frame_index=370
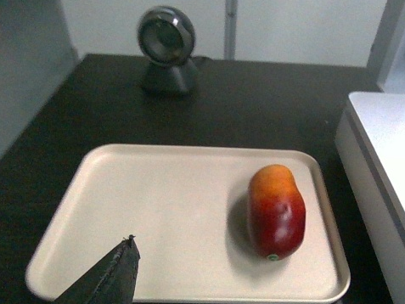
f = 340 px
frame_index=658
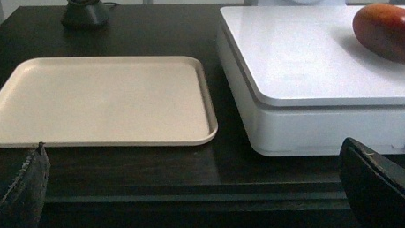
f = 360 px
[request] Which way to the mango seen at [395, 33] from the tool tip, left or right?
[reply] Right.
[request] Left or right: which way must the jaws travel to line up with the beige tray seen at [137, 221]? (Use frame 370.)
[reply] Left.
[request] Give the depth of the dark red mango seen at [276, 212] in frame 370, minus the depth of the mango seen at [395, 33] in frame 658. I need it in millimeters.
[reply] -67 mm.
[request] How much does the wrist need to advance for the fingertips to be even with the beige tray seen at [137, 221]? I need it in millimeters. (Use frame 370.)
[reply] Approx. 220 mm.
